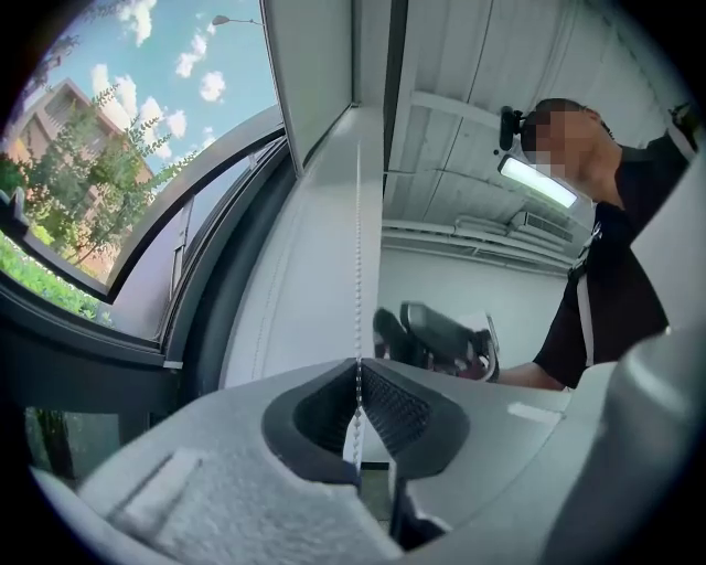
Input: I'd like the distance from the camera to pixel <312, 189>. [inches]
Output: approximately 14.5 inches
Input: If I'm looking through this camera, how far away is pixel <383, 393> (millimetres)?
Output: approximately 81 millimetres
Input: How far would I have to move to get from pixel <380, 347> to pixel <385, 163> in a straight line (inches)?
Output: approximately 63.5 inches
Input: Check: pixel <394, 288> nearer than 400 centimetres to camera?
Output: yes
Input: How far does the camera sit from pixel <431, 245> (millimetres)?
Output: approximately 2048 millimetres
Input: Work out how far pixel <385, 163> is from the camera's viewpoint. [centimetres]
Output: approximately 130.4 centimetres
